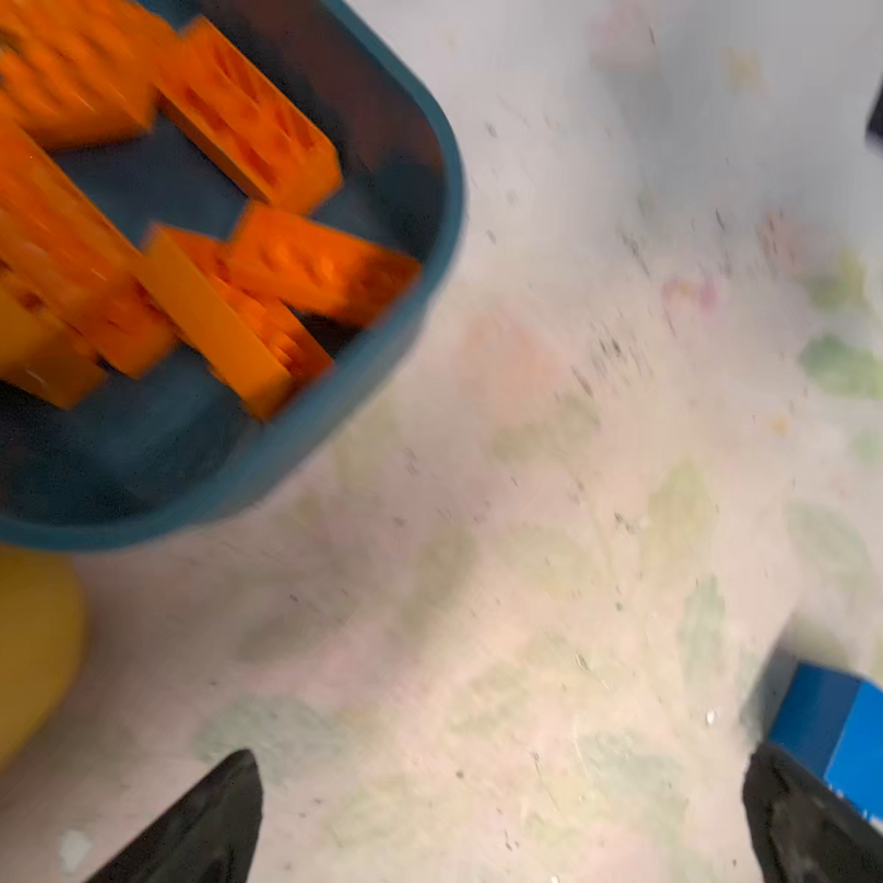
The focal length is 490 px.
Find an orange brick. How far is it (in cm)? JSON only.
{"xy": [227, 105], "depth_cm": 17.2}
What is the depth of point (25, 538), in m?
0.111
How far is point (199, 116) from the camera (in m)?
0.174
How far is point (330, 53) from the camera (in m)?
0.151
